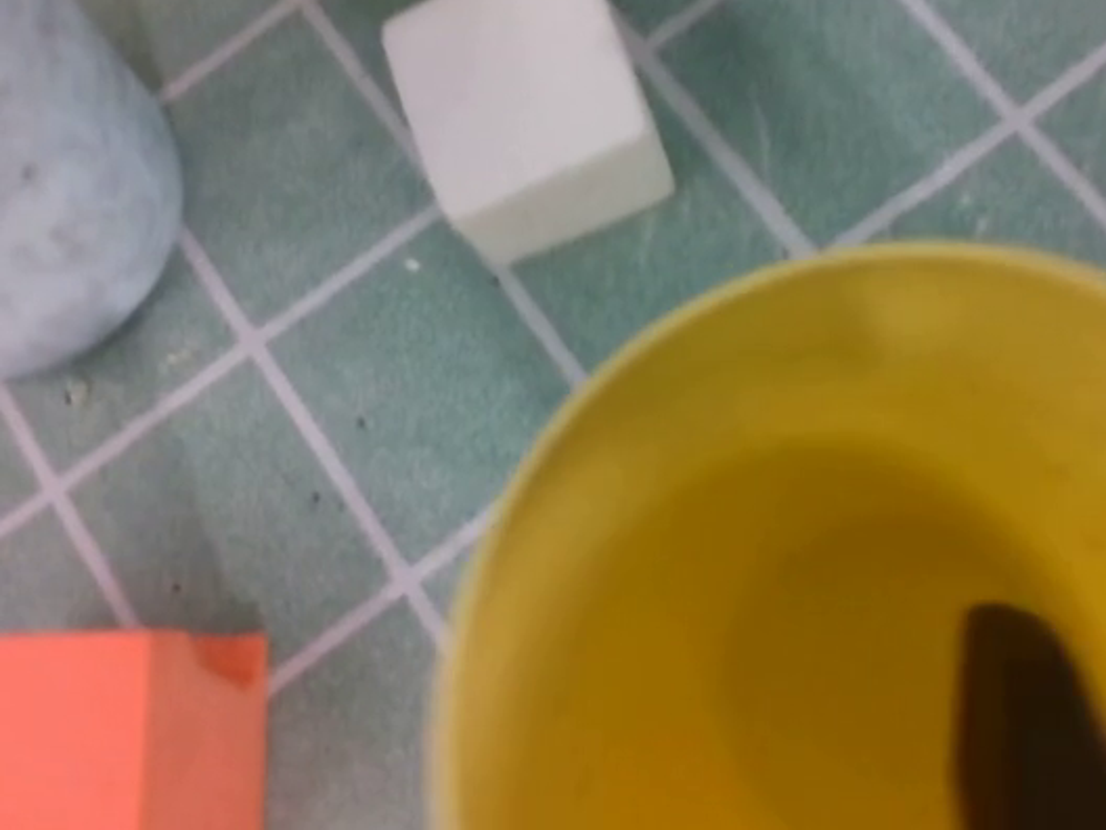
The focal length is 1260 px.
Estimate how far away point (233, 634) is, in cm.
21.7
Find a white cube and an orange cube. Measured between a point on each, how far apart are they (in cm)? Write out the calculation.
White cube: pixel (528, 116), depth ≈ 20.4 cm
Orange cube: pixel (133, 730), depth ≈ 17.4 cm
Offset in the image plane ≈ 10.3 cm
Depth offset = 20.4 - 17.4 = 3.0 cm
Total distance = √(offset in the image plane² + depth offset²) = √(10.3² + 3.0²) = 10.7 cm
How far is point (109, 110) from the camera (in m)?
0.20
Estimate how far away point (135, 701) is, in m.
0.17
